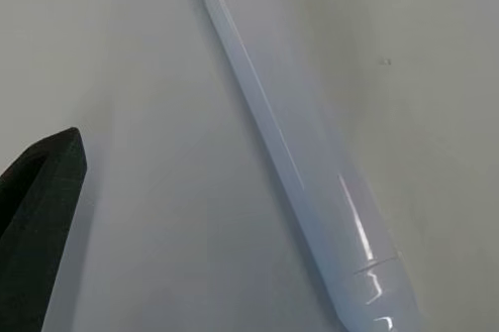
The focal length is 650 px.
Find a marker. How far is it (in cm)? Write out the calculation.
Location: (302, 142)
Opposite edges: (270, 159), (337, 130)
Span in pixels = √((337 − 270)² + (159 − 130)²) = 73 px
True span ≈ 1.6 cm
Depth = focal length × true span ÷ span in pixels = 650 × 1.6 ÷ 73 = 14.2 cm
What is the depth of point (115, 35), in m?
0.168
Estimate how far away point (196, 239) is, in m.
0.152
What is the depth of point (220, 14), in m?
0.154
